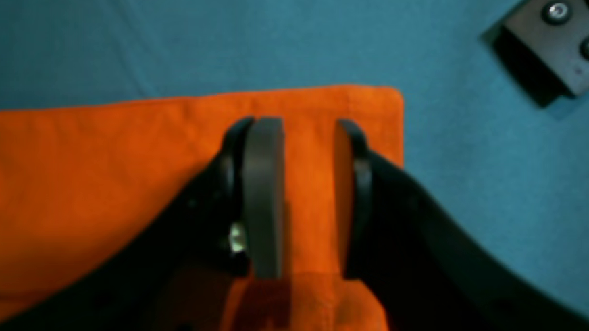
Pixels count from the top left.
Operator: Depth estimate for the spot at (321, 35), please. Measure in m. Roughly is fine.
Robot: That's 0.17 metres.
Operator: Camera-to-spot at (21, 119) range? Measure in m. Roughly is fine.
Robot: Estimated at 0.19 metres.
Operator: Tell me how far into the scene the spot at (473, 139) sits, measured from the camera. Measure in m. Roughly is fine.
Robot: 0.15 metres from the camera.
